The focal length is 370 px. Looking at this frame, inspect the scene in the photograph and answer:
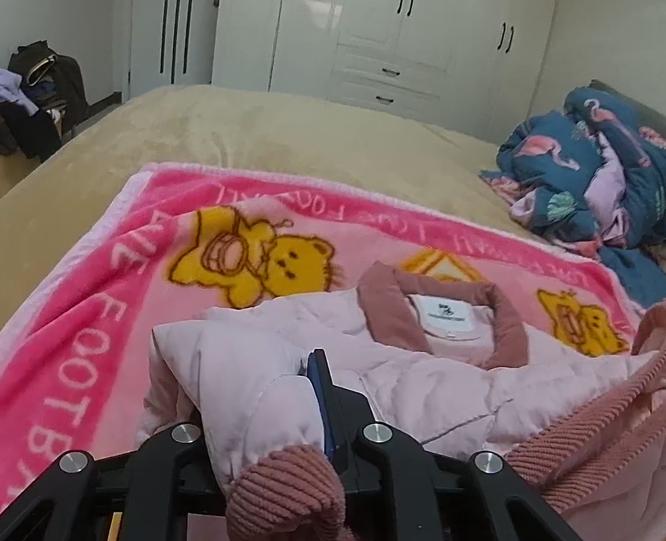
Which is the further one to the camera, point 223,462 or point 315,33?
point 315,33

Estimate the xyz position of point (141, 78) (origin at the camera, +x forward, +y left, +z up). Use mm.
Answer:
(2582, 1619, 1724)

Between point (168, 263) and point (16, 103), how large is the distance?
1328 mm

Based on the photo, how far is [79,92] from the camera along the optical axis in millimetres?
1460

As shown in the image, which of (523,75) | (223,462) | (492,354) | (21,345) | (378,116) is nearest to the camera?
(223,462)

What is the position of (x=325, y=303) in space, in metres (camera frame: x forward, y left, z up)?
(0.403, 0.008, -0.036)

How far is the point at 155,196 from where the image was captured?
0.527m

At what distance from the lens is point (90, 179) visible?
0.575 metres

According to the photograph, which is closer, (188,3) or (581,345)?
(581,345)

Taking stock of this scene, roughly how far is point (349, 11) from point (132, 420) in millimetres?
2560

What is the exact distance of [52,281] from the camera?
0.340 metres

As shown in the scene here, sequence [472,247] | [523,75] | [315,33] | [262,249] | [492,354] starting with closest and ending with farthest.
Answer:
[492,354] < [262,249] < [472,247] < [315,33] < [523,75]

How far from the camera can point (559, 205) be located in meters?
0.814

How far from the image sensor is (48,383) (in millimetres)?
253

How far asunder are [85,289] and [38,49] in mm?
1954

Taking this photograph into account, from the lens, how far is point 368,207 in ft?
2.189

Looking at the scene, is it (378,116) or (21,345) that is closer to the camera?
(21,345)

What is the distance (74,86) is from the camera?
55.55 inches

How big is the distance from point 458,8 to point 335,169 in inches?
86.12

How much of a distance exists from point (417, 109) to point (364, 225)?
2248mm

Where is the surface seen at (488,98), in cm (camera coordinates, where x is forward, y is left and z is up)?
(244.3, -125.3, 131.1)

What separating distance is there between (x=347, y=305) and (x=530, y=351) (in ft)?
0.859

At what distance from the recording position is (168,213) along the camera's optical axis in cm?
48.5
